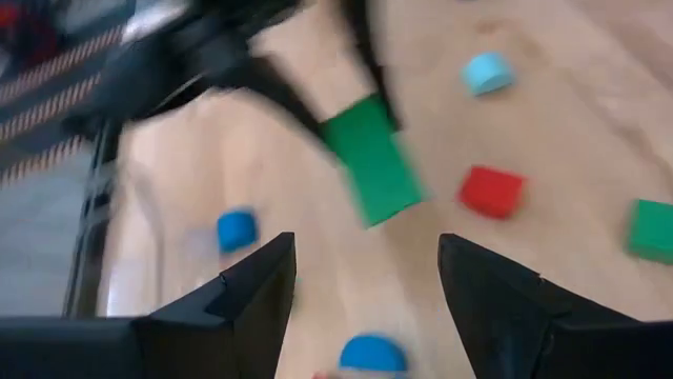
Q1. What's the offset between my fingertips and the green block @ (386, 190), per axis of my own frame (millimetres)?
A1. right 11 mm, then up 3 mm, then forward 52 mm

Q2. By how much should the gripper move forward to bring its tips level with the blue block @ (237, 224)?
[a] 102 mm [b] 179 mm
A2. [b] 179 mm

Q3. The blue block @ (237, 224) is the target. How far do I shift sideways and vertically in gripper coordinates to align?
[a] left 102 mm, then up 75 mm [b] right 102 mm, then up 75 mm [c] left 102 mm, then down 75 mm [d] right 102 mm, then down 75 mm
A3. [c] left 102 mm, then down 75 mm

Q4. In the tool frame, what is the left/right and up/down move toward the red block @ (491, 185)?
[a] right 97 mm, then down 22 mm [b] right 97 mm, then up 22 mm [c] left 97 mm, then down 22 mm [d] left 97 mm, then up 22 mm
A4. [a] right 97 mm, then down 22 mm

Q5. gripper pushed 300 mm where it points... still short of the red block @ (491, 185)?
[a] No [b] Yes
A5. [a] No

